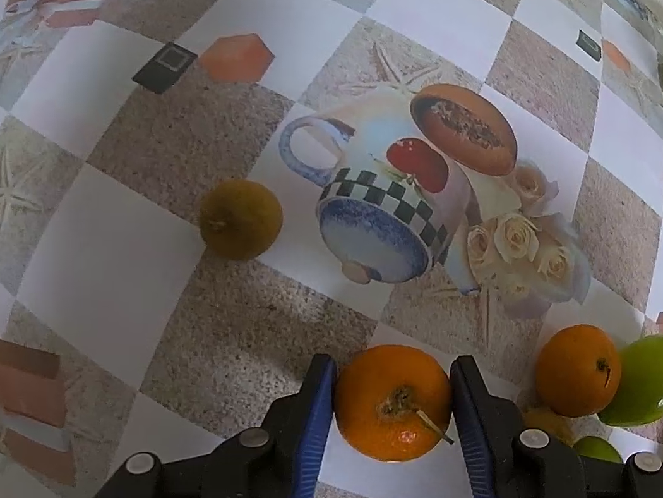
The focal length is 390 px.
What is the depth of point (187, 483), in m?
0.066
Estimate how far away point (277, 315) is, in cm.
12.9
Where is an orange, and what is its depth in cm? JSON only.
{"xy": [387, 383], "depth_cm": 10.8}
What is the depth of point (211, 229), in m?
0.109
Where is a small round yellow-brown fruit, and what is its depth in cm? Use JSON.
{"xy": [240, 212], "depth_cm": 11.0}
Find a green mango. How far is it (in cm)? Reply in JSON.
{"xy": [653, 363], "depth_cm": 13.5}
